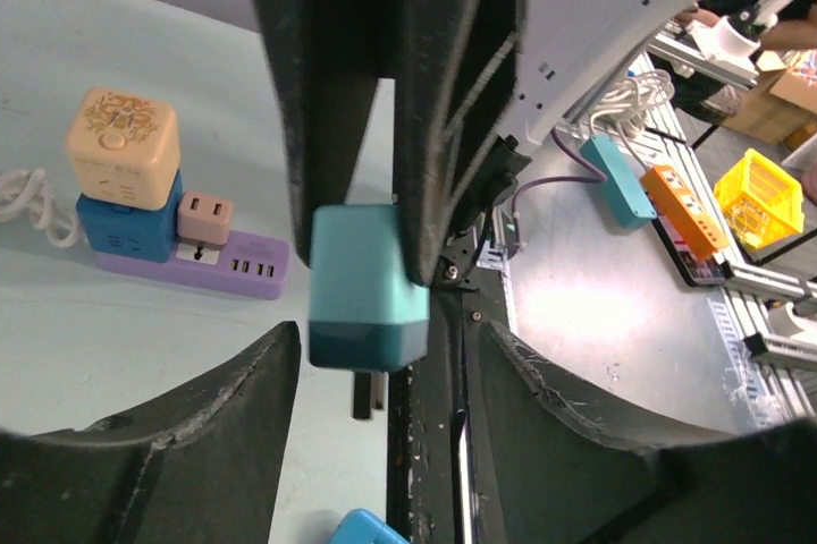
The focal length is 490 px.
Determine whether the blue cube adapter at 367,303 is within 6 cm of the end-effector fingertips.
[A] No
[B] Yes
B
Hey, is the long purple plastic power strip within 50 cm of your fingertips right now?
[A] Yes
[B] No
A
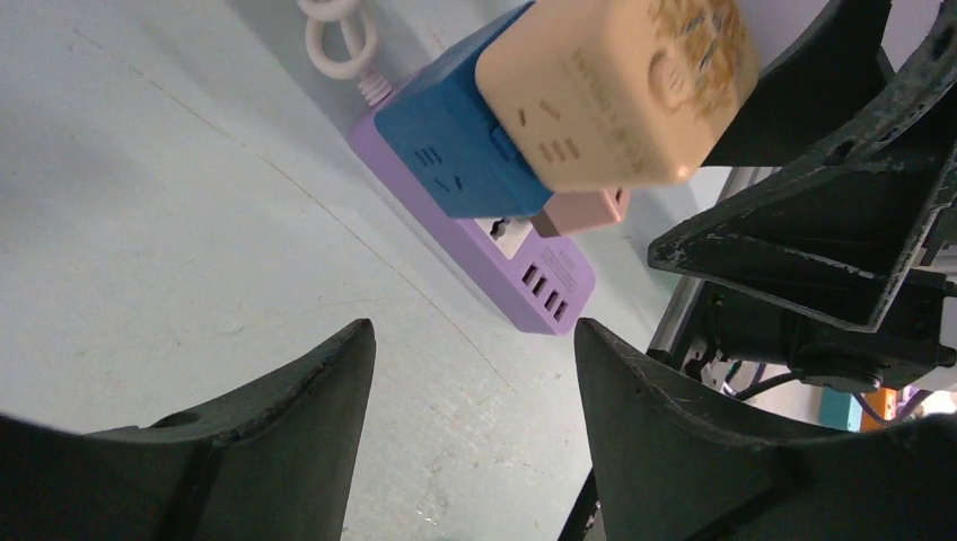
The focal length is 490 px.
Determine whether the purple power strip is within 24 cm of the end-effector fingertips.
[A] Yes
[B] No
A
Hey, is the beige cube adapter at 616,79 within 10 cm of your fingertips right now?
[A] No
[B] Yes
B
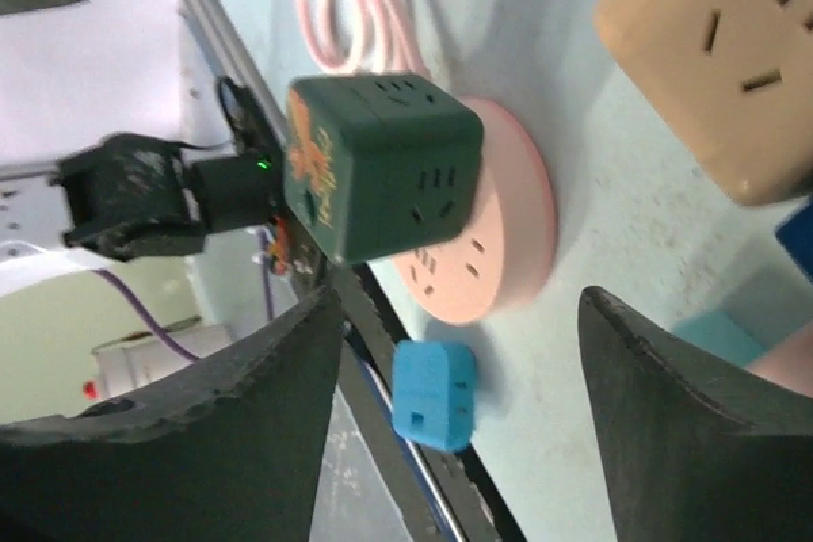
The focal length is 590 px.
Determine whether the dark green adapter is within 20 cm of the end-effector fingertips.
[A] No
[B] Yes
B
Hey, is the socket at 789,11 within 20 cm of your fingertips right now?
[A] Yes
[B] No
A
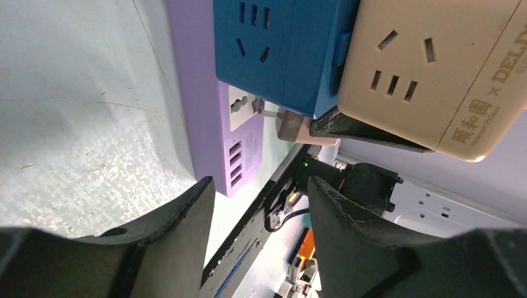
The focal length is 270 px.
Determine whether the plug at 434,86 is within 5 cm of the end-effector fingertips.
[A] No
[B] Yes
A
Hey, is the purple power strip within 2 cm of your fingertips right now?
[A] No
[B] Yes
A
